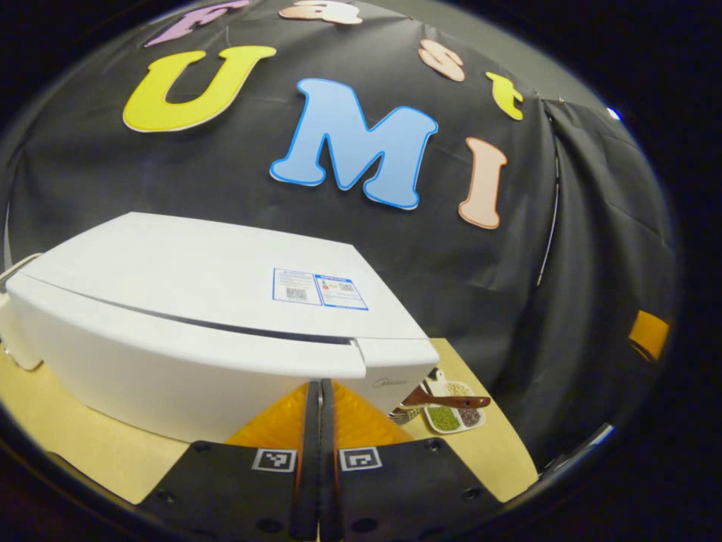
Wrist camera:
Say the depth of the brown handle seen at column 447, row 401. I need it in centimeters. It's roughly 28.2cm from the lens.
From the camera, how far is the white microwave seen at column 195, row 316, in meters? That's 0.132m.
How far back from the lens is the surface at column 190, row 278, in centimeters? Around 16.8cm.
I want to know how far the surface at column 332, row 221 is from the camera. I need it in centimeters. I'd estimate 51.9cm.
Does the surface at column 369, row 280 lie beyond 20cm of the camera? Yes
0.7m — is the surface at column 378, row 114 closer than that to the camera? Yes
